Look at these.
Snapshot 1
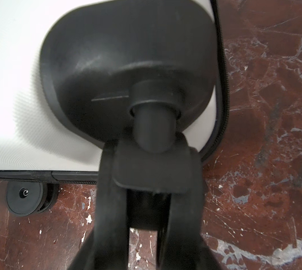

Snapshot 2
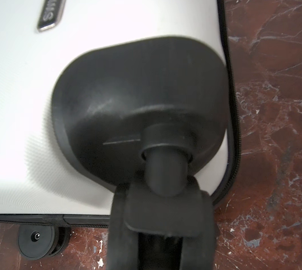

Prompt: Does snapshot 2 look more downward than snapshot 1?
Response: no

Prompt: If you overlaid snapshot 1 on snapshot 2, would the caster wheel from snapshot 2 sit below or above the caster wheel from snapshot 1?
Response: below

